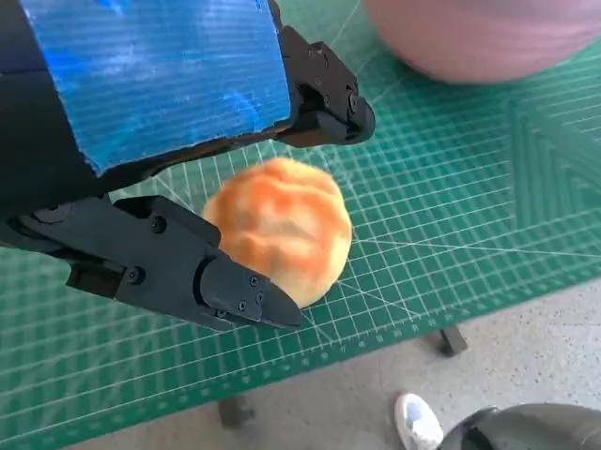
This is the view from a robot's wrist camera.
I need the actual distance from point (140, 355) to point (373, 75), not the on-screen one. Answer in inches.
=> Looks like 9.6 in.
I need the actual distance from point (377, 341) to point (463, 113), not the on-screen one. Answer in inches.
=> Looks like 7.1 in.
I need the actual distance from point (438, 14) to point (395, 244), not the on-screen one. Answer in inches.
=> Looks like 5.1 in.
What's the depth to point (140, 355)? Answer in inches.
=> The depth is 6.7 in.
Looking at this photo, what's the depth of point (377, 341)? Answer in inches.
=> Maybe 7.1 in.
